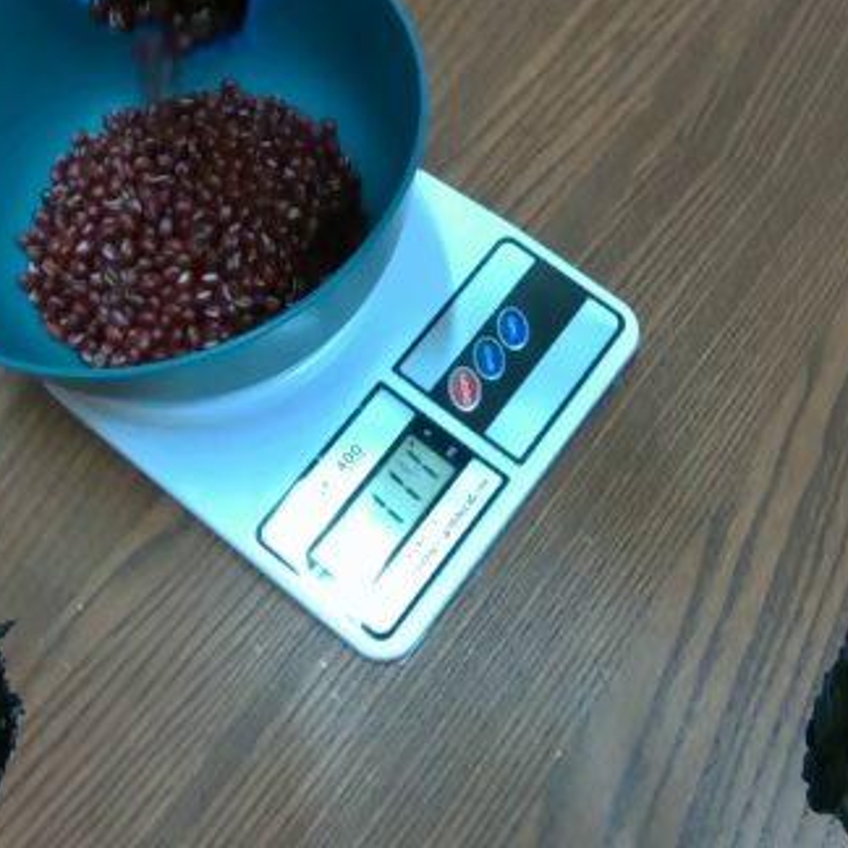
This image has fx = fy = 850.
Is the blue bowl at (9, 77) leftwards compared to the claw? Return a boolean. True
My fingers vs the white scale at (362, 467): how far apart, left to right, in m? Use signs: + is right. -0.02
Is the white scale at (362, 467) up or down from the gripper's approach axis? down
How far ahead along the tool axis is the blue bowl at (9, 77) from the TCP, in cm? 23
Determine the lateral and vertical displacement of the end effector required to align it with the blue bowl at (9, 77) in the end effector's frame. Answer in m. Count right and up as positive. [-0.14, 0.04]
